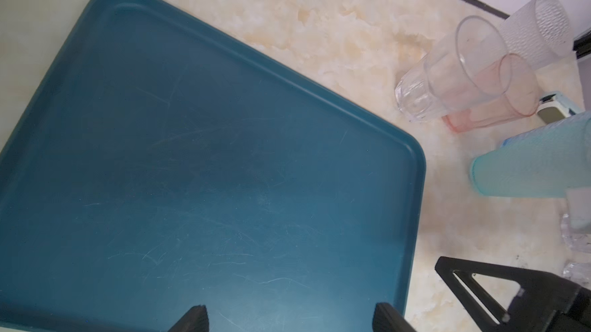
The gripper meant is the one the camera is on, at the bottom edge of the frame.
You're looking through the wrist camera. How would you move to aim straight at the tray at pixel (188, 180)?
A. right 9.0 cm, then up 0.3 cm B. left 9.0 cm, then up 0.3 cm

B. left 9.0 cm, then up 0.3 cm

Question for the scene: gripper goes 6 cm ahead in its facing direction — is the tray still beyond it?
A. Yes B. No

A. Yes

